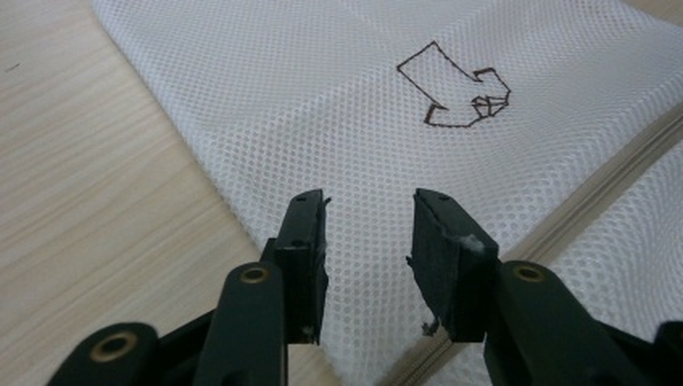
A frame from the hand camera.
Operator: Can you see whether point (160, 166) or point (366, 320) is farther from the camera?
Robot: Point (160, 166).
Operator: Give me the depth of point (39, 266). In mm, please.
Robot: Approximately 154 mm.
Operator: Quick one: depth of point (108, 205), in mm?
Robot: Approximately 169 mm.
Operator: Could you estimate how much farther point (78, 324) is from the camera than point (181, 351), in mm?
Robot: Approximately 81 mm.
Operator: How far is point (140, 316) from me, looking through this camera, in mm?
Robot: Approximately 144 mm.
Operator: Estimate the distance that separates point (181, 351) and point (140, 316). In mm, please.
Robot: Approximately 101 mm.
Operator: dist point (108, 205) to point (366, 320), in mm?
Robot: Approximately 135 mm.
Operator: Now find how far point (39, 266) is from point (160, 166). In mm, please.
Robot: Approximately 67 mm.
